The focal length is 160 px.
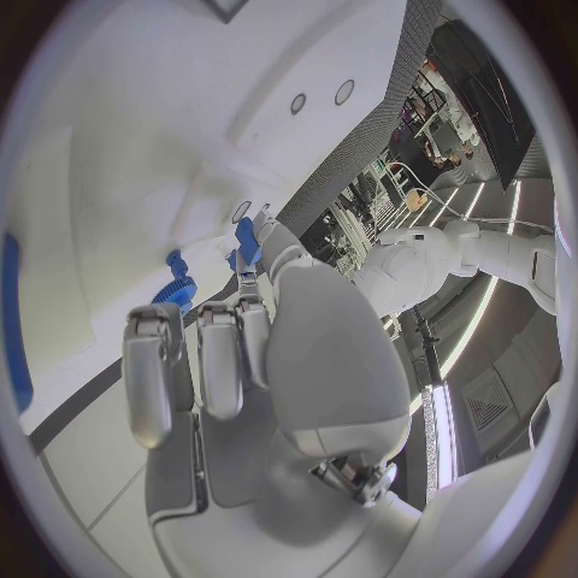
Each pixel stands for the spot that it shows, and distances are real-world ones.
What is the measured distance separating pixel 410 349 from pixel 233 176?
11.359 ft

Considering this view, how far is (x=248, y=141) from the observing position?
86 mm

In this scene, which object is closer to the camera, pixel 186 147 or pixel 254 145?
pixel 186 147

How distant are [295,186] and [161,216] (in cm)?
16.4

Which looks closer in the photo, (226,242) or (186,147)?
(186,147)

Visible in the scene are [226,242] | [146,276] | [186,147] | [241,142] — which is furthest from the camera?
[226,242]

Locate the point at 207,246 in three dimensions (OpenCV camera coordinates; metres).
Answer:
(-0.079, -0.035, 0.157)

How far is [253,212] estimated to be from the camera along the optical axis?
0.167 metres

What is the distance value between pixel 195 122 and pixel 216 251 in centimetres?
13.6

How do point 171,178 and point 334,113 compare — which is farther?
point 334,113

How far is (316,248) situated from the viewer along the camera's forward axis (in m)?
1.930

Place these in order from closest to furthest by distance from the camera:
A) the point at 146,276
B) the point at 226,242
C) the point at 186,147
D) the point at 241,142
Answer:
the point at 186,147 < the point at 241,142 < the point at 146,276 < the point at 226,242

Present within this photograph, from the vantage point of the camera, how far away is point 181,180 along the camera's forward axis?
0.073 metres

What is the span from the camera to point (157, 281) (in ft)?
0.405

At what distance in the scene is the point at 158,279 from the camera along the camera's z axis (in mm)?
124

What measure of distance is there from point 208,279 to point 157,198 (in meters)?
0.178

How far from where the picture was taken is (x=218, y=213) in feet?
0.410

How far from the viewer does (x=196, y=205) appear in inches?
3.88

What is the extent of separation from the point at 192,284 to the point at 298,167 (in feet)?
0.513

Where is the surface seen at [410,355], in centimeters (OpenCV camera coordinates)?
(229.5, 97.5, 233.8)

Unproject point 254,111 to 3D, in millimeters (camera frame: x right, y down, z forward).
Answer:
(-16, -78, 69)

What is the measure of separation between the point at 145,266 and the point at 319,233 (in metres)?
1.898

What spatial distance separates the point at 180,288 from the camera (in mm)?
152
